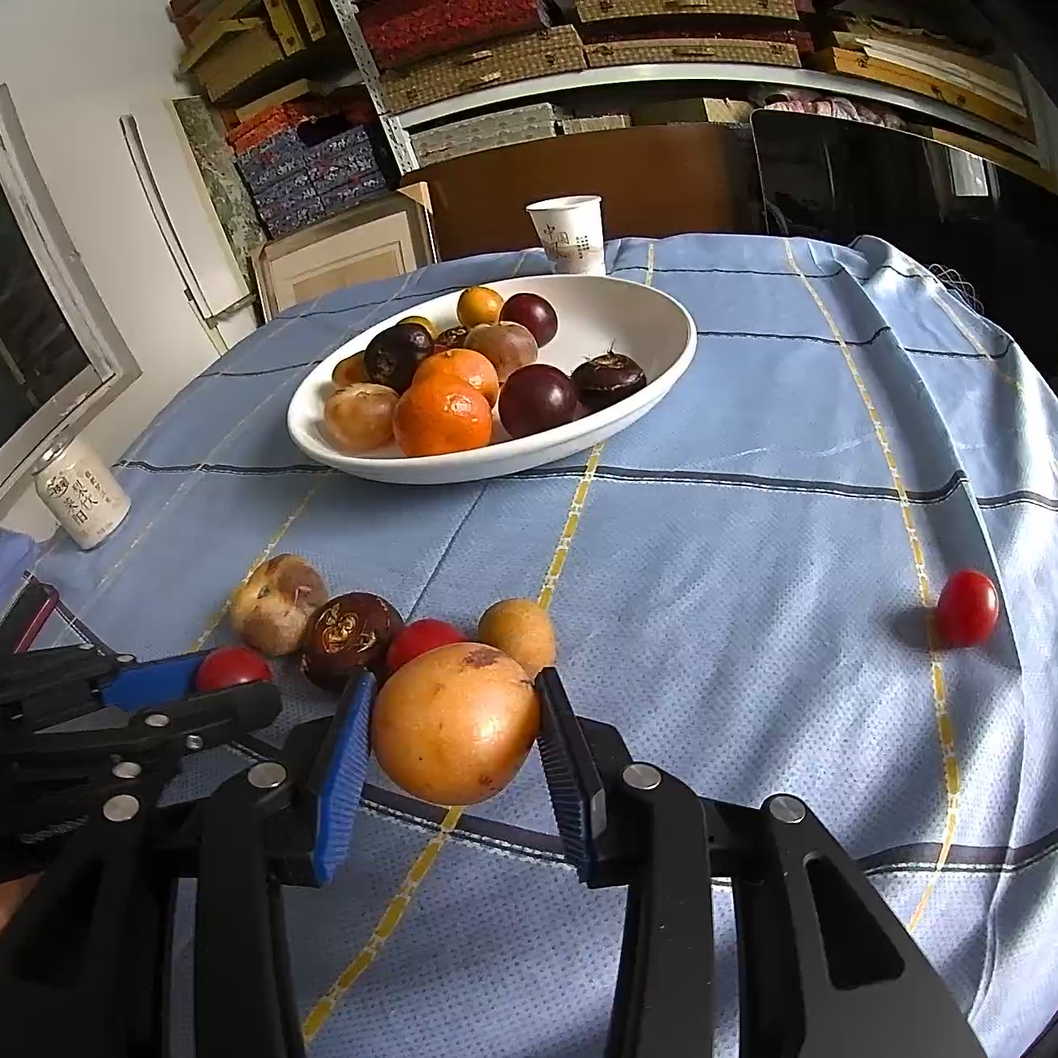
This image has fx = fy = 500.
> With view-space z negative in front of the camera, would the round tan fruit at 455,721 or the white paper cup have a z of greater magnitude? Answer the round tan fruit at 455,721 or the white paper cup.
The white paper cup.
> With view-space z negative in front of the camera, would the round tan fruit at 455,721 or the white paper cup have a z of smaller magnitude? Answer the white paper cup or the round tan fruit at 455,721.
The round tan fruit.
